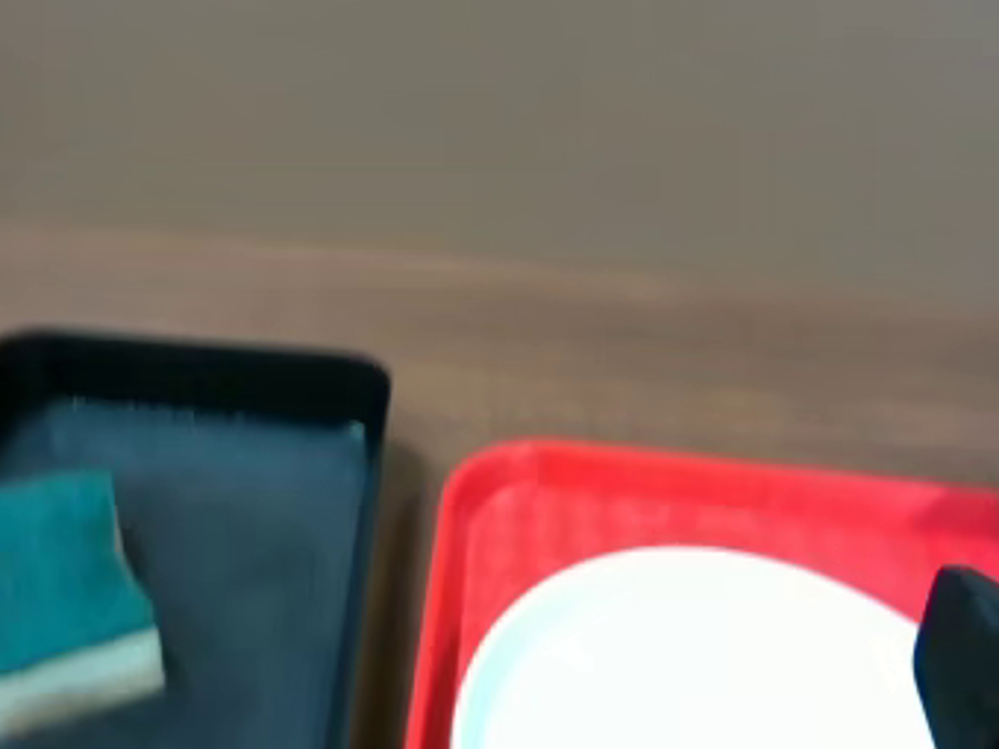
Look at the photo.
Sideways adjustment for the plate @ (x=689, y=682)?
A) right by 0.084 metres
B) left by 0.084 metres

A) right by 0.084 metres

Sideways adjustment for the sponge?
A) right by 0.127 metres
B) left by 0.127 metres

B) left by 0.127 metres

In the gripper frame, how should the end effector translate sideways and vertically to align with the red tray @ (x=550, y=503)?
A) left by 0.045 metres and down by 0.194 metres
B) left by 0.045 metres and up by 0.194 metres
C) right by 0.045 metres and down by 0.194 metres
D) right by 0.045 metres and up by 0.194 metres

C) right by 0.045 metres and down by 0.194 metres

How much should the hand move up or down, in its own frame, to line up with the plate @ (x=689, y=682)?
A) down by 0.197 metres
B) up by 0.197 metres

A) down by 0.197 metres

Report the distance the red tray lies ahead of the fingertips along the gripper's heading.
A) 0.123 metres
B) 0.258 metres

B) 0.258 metres

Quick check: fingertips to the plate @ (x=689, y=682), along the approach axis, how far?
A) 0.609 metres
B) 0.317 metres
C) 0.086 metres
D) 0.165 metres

D) 0.165 metres

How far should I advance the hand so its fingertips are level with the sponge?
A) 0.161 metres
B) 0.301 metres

A) 0.161 metres

